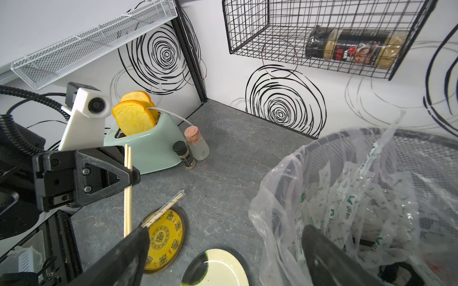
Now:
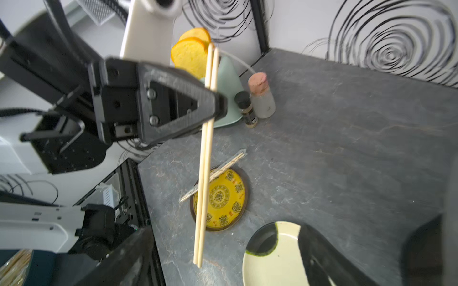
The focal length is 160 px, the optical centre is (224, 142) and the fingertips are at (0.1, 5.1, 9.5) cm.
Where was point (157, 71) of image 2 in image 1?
[90, 158]
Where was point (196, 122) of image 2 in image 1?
[119, 189]
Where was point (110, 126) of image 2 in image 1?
[49, 198]
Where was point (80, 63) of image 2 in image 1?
[24, 153]
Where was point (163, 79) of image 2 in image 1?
[94, 163]
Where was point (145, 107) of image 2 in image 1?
[80, 180]
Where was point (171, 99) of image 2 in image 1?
[102, 173]
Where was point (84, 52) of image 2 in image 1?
[29, 145]
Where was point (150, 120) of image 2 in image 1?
[84, 189]
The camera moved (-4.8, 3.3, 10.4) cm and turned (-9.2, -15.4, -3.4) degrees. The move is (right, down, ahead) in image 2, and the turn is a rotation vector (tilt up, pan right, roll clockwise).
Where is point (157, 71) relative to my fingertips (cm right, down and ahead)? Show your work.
Match in image 1: (90, 158)
Lens distortion: small, but non-square pixels can throw off triangulation
Estimated depth ~ 12.6 cm
Right of the camera ~ -5.3 cm
Down from the camera ~ -5.2 cm
From the fingertips = (right, down, depth) - fingertips = (-5.3, -5.2, 12.6) - (0.1, 5.1, 9.5) = (-5.4, -10.3, 3.1) cm
Between the fingers? no
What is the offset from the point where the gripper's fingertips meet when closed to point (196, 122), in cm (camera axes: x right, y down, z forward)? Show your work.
Match in image 1: (119, 189)
Lens distortion: small, but non-square pixels can throw off triangulation
Estimated depth ~ 12.2 cm
Right of the camera = (x - centre x) * depth / focal length = (196 - 224) * 12.2 / 160 = -2.1 cm
Down from the camera = (y - centre y) * depth / focal length = (122 - 142) * 12.2 / 160 = -1.5 cm
From the fingertips = (right, down, depth) - fingertips = (-2.1, -1.5, 12.2) - (0.1, 5.1, 9.5) = (-2.2, -6.6, 2.7) cm
Between the fingers? no
